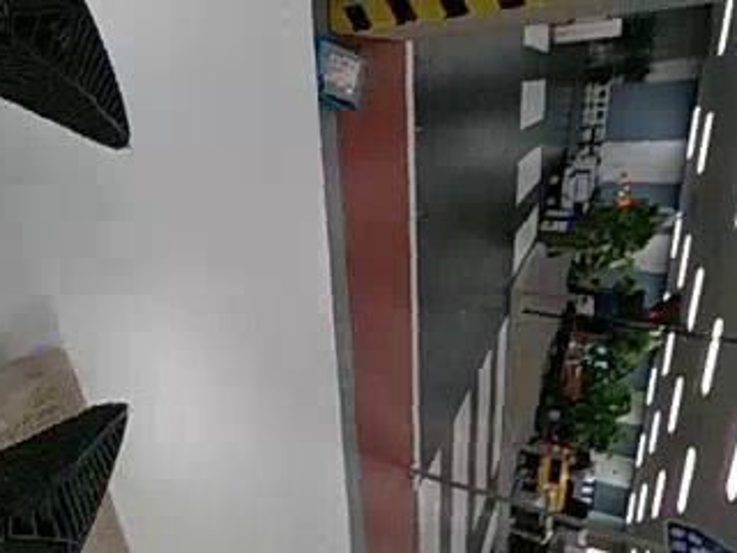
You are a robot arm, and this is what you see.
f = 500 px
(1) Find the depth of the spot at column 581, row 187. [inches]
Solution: About 357.1 inches from the camera.
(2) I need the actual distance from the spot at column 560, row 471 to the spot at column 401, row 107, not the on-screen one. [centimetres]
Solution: 721.1 centimetres
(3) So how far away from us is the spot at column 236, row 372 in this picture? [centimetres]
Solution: Close to 41.2 centimetres.
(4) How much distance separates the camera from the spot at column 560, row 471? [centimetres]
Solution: Roughly 809.1 centimetres from the viewpoint.
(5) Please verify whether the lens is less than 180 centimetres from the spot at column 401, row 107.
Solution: No.
